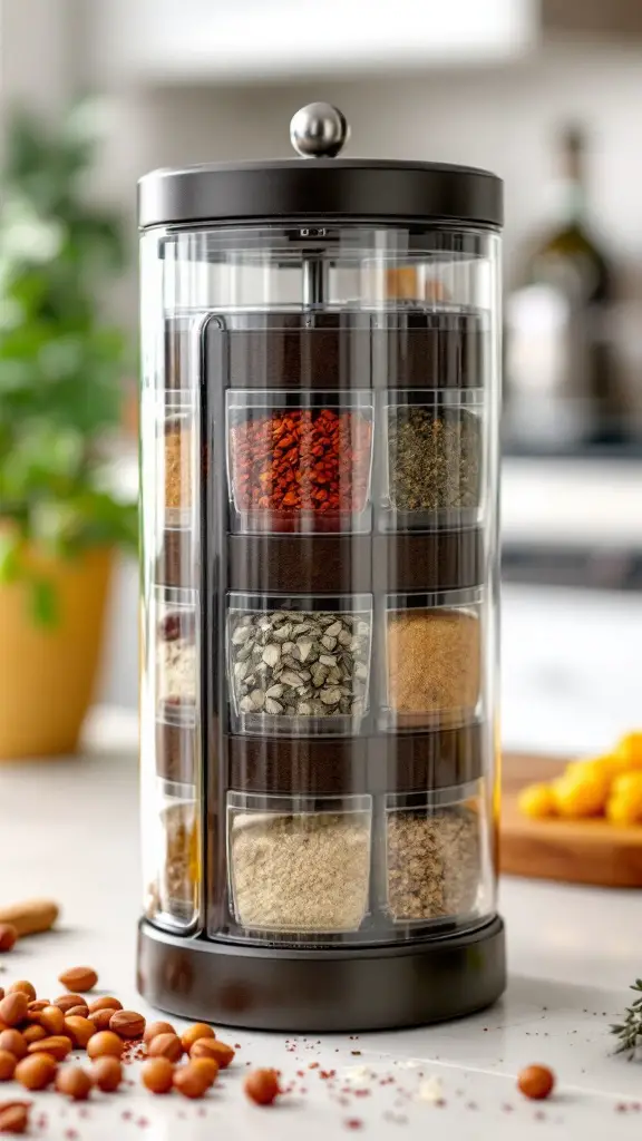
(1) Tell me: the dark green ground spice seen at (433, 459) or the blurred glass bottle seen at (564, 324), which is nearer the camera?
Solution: the dark green ground spice
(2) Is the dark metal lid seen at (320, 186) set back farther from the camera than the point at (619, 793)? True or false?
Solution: false
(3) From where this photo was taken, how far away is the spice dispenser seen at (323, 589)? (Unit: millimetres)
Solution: 805 millimetres
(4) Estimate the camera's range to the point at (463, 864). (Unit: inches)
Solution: 32.8 inches
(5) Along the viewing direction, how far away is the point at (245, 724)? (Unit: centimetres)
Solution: 81.4 centimetres
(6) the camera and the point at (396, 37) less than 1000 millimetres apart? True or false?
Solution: false
